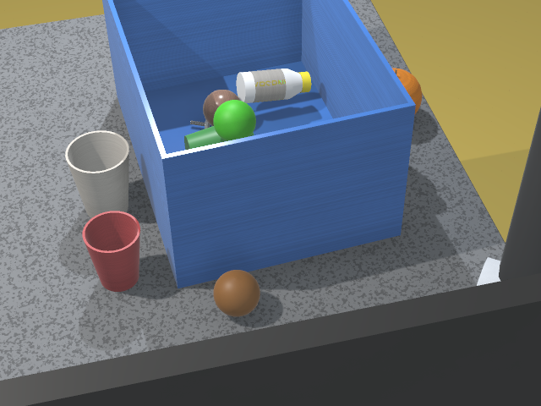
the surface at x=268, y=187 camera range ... 1.17 meters.
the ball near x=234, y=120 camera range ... 1.30 meters.
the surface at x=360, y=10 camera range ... 1.67 meters.
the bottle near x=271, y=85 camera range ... 1.43 meters.
